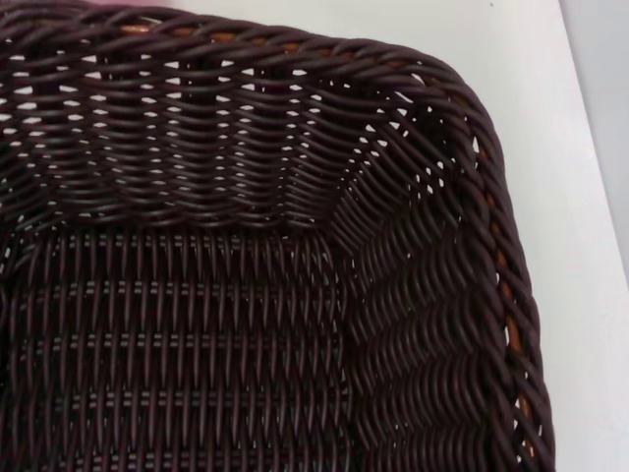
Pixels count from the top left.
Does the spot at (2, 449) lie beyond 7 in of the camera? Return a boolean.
true
